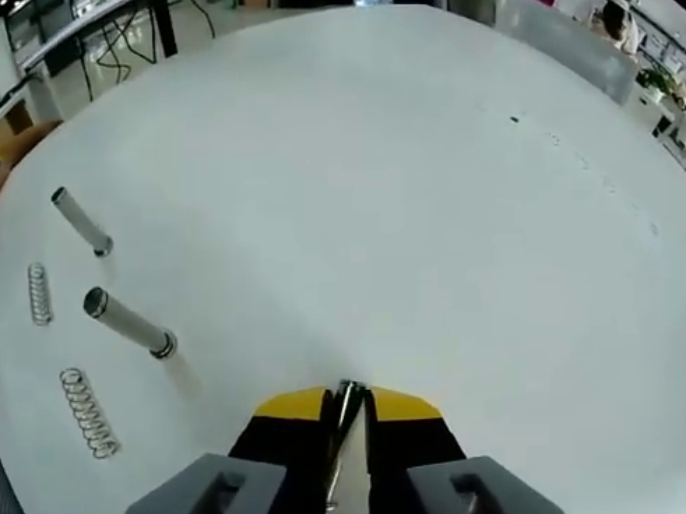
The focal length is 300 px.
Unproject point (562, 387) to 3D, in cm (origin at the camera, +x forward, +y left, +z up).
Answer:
(12.0, -12.4, -7.2)

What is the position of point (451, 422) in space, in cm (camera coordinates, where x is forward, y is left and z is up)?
(11.5, -5.1, -7.6)

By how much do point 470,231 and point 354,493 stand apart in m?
0.159

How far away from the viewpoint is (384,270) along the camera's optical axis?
0.514ft

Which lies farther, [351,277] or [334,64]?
[334,64]

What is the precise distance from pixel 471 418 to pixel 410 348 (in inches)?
1.86

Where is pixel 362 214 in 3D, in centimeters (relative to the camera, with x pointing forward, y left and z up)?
(17.7, -1.2, 2.6)

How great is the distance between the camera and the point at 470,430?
0.112m

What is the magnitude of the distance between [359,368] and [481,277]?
0.086 meters

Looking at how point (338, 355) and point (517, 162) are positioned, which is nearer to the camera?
point (338, 355)

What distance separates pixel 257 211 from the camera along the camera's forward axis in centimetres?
17.5

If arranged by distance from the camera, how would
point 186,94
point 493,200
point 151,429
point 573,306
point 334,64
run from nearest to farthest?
point 151,429, point 573,306, point 493,200, point 186,94, point 334,64

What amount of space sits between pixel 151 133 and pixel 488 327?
1.050ft

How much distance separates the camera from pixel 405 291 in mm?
150

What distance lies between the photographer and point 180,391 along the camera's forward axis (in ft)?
0.381

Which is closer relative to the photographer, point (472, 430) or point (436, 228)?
point (472, 430)

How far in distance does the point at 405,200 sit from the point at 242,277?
110 millimetres

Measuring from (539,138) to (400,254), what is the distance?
0.240m

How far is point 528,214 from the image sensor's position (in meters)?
0.186

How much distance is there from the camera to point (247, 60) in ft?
1.040

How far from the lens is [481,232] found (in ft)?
0.571

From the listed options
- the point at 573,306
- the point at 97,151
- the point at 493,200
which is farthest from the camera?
the point at 97,151

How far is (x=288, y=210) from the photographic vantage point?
0.578 feet
